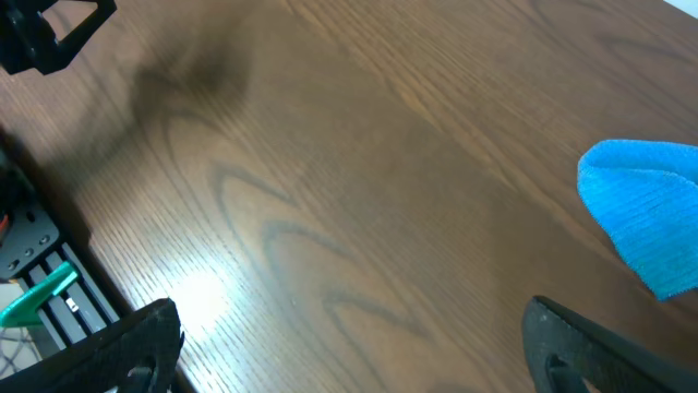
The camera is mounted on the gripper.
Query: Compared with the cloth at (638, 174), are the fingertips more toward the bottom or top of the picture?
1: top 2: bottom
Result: 2
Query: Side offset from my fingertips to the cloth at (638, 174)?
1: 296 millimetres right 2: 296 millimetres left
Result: 1
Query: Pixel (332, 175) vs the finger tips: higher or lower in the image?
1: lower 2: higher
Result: 2
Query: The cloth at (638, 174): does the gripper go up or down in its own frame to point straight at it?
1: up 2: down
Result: 2
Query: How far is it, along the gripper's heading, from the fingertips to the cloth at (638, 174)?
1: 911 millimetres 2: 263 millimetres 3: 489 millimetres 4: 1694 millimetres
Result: 2
